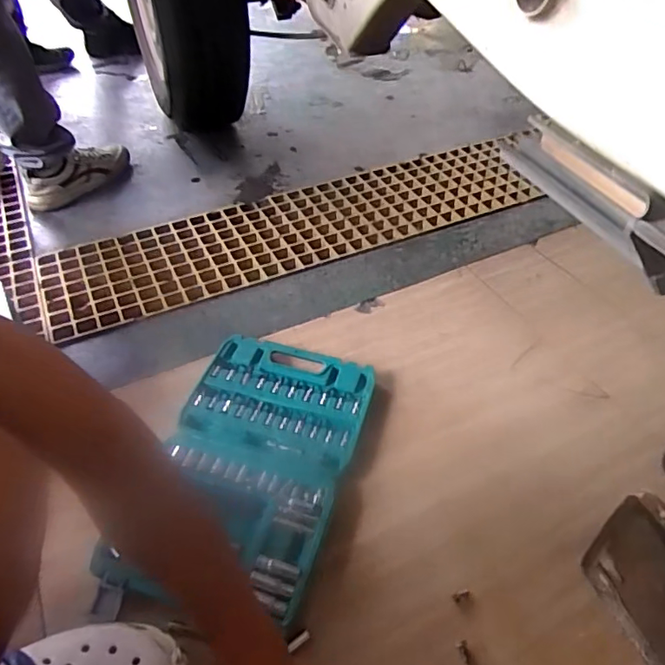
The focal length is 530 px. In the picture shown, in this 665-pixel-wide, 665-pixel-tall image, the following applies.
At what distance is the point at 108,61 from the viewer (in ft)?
5.239

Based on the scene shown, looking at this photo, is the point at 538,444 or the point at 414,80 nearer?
the point at 538,444

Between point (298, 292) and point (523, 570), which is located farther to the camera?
point (298, 292)

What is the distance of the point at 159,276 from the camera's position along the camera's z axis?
95.9cm

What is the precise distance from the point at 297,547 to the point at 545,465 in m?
0.346

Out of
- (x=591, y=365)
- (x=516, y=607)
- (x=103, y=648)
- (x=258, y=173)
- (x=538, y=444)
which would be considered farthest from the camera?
(x=258, y=173)

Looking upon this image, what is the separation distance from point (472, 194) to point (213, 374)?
0.720 metres

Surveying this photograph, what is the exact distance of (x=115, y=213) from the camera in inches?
43.69

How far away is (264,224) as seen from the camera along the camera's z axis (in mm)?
1077

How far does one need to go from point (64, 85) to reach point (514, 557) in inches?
65.60

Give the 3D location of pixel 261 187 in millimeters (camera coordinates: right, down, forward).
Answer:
(-159, -325, 1182)

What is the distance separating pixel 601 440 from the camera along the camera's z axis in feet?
2.370

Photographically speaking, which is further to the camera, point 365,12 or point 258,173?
point 258,173

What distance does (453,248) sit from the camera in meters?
1.029

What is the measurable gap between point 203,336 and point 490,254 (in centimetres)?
56.1

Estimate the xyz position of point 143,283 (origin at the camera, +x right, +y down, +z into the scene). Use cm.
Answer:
(-34.0, -8.8, 94.8)

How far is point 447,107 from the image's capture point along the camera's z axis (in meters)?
1.511

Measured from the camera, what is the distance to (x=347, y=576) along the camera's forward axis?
0.591 m

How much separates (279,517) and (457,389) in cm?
32.9

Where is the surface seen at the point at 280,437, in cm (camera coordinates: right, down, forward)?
(-6.9, 14.0, 70.3)

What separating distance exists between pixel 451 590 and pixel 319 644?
0.159 meters

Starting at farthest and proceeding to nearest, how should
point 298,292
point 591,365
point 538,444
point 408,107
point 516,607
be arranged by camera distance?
point 408,107, point 298,292, point 591,365, point 538,444, point 516,607

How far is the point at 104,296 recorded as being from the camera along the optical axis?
92.1cm
